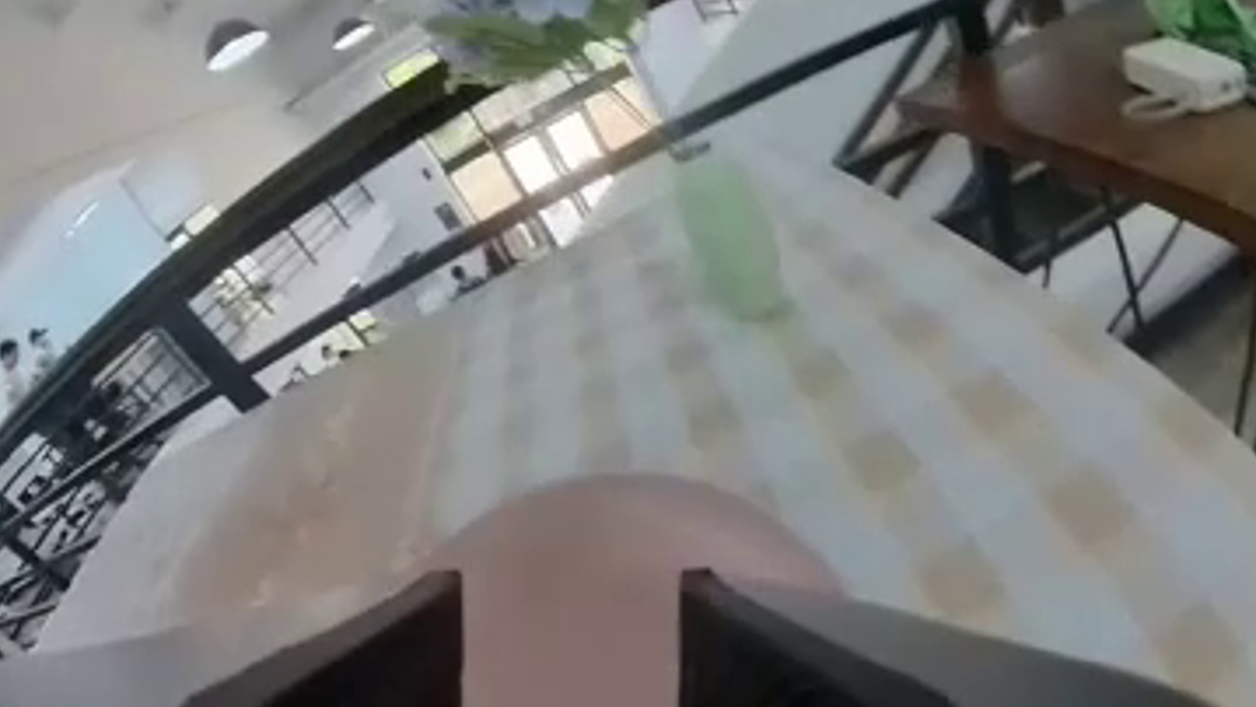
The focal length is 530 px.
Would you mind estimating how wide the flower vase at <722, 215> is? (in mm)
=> ~55 millimetres
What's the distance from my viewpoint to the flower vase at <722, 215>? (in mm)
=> ~318 millimetres
